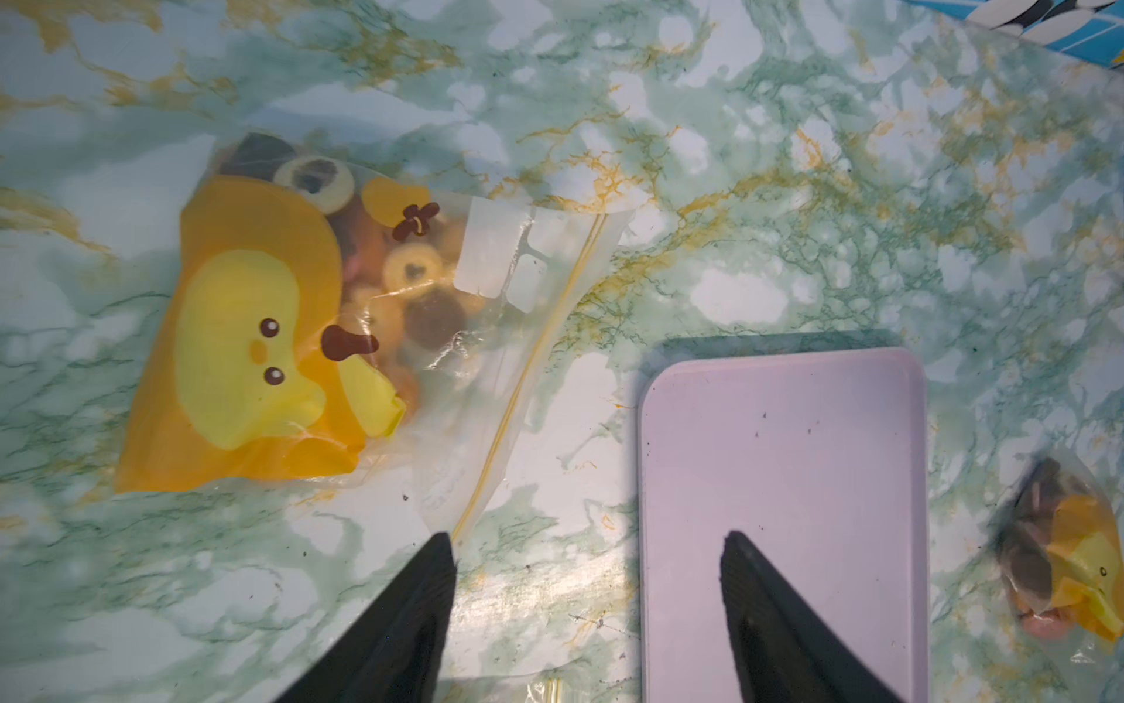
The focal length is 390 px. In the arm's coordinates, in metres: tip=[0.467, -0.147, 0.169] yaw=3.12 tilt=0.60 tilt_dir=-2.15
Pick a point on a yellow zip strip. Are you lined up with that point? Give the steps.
Yellow zip strip: pixel (513, 401)
Spot straight below the gripper: (495, 427)
Offset right in the image ≈ 0.012 m
Offset up in the image ≈ 0.014 m
Image right, in the arm's axes = (cos(yaw), sin(yaw)) = (cos(3.12), sin(3.12)) = (-1.000, 0.022)
Image up, in the arm's axes = (-sin(yaw), cos(yaw)) = (-0.022, -1.000)
Move = offset right × image right + offset up × image up = 0.012 × (-1.000, 0.022) + 0.014 × (-0.022, -1.000) = (-0.012, -0.014) m
Goal = tip + move = (0.467, -0.147) + (-0.012, -0.014) = (0.455, -0.161) m
Distance to move = √((-0.012)² + (-0.014)²) = 0.018 m
Lined up (within 0.02 m)? 0.018 < 0.02, so yes
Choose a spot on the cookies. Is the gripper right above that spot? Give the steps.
Cookies: pixel (420, 268)
Spot straight below the gripper: (495, 427)
Offset right in the image ≈ -0.041 m
Offset up in the image ≈ 0.083 m
Image right, in the arm's axes = (cos(yaw), sin(yaw)) = (cos(3.12), sin(3.12)) = (-1.000, 0.022)
Image up, in the arm's axes = (-sin(yaw), cos(yaw)) = (-0.022, -1.000)
Move = offset right × image right + offset up × image up = -0.041 × (-1.000, 0.022) + 0.083 × (-0.022, -1.000) = (0.039, -0.084) m
Goal = tip + move = (0.467, -0.147) + (0.039, -0.084) = (0.506, -0.231) m
Distance to move = √(0.039² + (-0.084)²) = 0.093 m
Lined up (within 0.02 m)? 0.093 ≥ 0.02, so no
